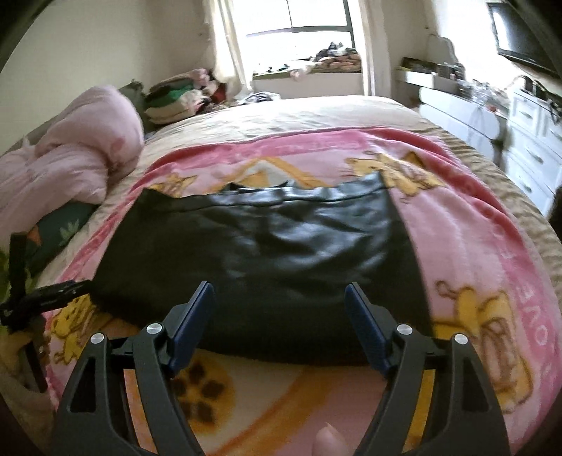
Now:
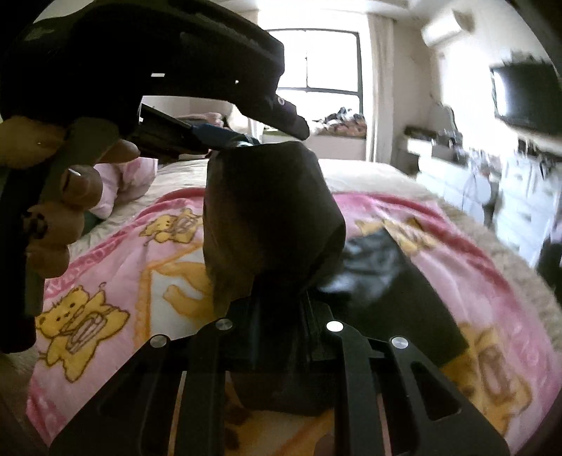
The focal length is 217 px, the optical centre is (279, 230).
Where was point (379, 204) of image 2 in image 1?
[375, 139]
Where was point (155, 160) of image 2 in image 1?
[140, 132]
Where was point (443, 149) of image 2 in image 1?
[445, 80]
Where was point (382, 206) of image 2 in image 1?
[378, 140]
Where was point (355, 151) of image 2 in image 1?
[351, 85]
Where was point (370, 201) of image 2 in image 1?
[364, 136]
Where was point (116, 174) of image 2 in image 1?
[101, 156]
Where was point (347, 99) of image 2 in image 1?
[336, 34]
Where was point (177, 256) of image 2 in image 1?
hidden
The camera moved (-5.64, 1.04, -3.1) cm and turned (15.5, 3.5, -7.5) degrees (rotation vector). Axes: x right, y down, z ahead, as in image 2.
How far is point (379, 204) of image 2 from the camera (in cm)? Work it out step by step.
Same point in image 1: (375, 139)
Lens distortion: too large to triangulate
Depth ≈ 63.5 cm
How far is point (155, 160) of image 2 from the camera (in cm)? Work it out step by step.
Same point in image 1: (140, 132)
Lens distortion: too large to triangulate
Depth ≈ 86.0 cm
